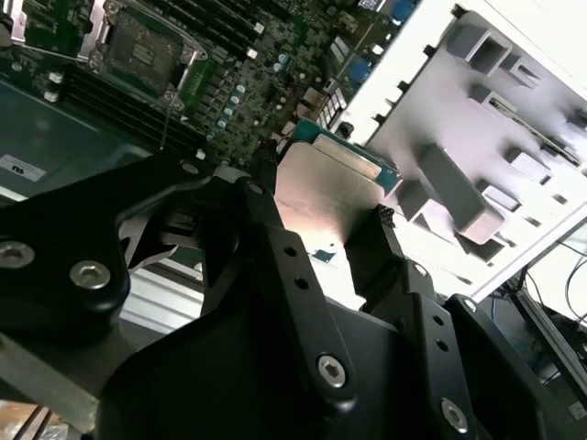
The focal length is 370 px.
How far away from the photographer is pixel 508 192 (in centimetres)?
43.1

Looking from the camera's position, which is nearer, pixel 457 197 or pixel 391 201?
pixel 457 197

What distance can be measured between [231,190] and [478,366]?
85mm

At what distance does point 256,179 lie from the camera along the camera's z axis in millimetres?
122

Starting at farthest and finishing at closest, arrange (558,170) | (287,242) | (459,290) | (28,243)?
(459,290), (558,170), (287,242), (28,243)

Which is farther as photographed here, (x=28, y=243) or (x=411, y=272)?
(x=411, y=272)

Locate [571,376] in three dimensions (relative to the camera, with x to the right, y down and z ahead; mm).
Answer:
(811, 458, 1043)

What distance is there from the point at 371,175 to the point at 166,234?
0.255 ft

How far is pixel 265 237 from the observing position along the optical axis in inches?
3.40

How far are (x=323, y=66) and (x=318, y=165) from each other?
236mm

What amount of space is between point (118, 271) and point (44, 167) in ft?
0.92

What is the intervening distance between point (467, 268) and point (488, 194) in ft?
0.43

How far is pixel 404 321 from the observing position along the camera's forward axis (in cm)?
9.5

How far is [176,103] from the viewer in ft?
1.18

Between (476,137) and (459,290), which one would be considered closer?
(476,137)

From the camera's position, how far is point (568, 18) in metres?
0.34

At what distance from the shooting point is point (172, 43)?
330 mm

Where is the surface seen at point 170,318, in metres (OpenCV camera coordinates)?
(-0.189, 0.156, 0.565)

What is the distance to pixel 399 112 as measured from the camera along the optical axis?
38.2 centimetres

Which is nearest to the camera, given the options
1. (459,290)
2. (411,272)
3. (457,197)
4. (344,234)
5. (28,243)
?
(28,243)

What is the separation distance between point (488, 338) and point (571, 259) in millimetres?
1675

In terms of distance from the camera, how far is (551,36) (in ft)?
1.13

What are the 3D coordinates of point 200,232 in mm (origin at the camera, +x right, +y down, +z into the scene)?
(-27, 4, 108)
